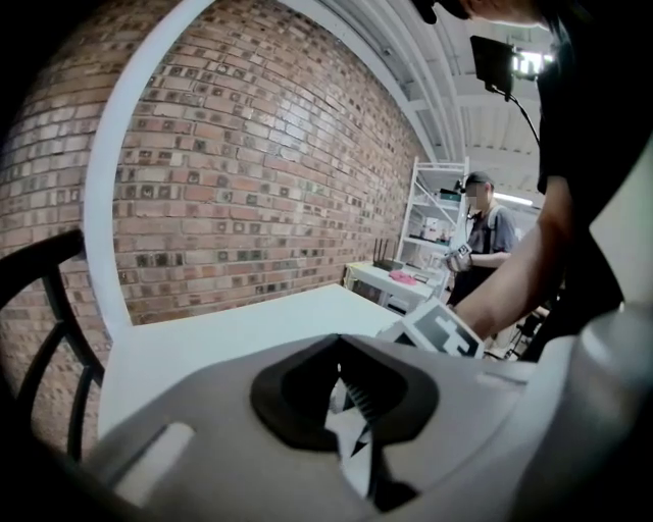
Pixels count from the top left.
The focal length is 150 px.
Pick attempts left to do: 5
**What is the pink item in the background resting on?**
The pink item is on a white table near the shelving unit.

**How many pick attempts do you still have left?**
5 pick attempts

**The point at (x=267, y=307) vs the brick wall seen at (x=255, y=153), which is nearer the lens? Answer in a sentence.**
Checking the point at (x=267, y=307) against the brick wall seen at (x=255, y=153), the one with less depth is the point at (x=267, y=307).

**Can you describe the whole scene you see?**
I see an indoor workspace with a long brick wall, a white table and a white shelving unit in the background. One person in dark clothing is close by on the right, reaching toward the table, and another person in a cap stands farther back. A gripper fills the bottom of the view, and part of a black chair shows on the left.

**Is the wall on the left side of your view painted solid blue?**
No, it is a wall of reddish-brown bricks.

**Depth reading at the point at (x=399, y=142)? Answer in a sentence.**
Relative to the camera, the point at (x=399, y=142) sits at a depth of 1308 mm.

